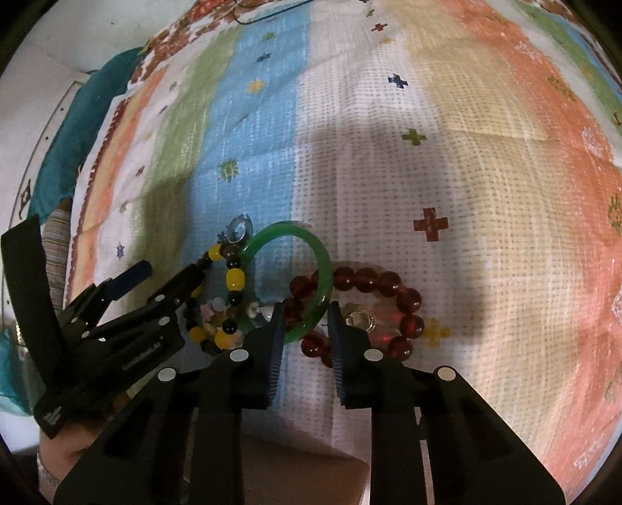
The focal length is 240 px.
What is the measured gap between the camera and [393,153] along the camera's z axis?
134 mm

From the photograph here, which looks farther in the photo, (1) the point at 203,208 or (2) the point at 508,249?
(1) the point at 203,208

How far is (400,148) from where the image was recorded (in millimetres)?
132

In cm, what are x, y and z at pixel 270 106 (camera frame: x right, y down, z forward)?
(-3.5, -13.0, 17.9)

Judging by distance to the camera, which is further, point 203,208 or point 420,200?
point 203,208

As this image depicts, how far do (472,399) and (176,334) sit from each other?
0.137 metres

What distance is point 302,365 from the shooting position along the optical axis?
0.432ft

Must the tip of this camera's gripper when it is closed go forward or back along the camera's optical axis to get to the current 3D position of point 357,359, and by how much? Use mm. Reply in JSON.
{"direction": "back", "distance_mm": 51}

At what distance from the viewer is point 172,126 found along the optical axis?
0.808ft

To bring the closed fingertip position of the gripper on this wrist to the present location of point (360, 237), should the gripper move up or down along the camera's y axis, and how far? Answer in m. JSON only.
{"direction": "up", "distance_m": 0.046}

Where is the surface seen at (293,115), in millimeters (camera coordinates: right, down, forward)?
(-13, -110, 168)

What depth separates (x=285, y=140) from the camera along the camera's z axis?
166 mm

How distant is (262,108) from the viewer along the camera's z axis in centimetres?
18.2

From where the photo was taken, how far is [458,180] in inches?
4.57

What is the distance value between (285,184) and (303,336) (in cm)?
9.9

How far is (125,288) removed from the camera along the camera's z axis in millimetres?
168

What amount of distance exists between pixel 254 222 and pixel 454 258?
0.422ft

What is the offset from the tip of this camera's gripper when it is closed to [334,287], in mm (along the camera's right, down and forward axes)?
(12, -18, 4)

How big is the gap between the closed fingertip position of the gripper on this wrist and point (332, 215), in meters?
0.062

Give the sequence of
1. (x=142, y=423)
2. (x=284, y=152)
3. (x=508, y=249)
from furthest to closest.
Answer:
(x=284, y=152), (x=508, y=249), (x=142, y=423)

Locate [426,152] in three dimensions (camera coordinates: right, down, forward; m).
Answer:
(0.072, -0.063, 0.126)

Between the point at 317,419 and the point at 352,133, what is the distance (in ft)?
0.614

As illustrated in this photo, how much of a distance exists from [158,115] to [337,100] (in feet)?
1.018

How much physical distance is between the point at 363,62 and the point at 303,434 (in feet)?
0.942

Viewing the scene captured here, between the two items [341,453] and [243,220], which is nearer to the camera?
[341,453]

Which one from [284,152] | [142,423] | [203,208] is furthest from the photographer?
[203,208]

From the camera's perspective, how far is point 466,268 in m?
0.108
